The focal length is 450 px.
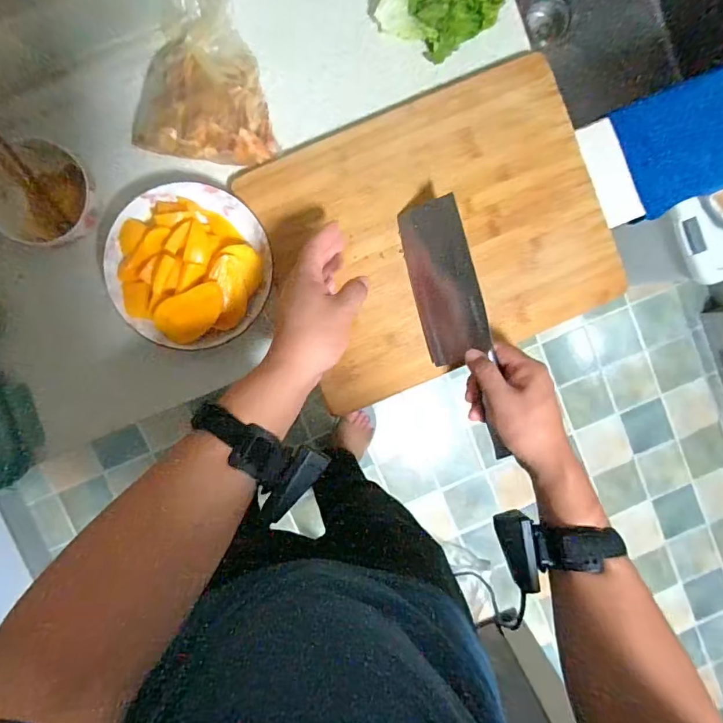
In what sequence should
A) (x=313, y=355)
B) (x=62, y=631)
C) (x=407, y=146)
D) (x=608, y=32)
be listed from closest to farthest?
(x=62, y=631) < (x=313, y=355) < (x=407, y=146) < (x=608, y=32)

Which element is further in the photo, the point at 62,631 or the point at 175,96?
the point at 175,96

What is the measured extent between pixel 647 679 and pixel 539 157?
1.668 feet

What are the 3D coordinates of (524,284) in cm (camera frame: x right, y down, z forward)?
(18.8, -9.0, 52.3)

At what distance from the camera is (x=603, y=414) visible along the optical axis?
4.570ft

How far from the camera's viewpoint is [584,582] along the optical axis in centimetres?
39.6

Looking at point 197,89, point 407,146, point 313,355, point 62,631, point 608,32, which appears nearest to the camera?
point 62,631

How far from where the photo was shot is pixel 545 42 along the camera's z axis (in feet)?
2.562

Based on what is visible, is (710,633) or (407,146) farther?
(710,633)

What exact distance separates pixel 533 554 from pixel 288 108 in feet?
1.751

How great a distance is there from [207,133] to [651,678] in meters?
0.632

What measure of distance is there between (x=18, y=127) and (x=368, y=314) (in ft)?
1.402

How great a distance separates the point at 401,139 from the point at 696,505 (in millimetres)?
1512

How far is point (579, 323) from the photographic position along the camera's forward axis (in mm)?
1380

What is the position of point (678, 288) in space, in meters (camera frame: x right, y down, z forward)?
(0.931, -0.213, 1.325)

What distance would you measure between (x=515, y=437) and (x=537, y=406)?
0.039m

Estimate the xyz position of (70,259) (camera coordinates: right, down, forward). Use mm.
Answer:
(-335, -118, 519)

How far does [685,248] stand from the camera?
97.9cm

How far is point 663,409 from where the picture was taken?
1392 mm

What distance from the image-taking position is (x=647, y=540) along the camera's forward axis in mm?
1414

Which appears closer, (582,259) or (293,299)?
(293,299)

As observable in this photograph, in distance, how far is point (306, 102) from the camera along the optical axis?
1.685 feet

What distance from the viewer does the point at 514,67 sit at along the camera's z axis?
0.513 m
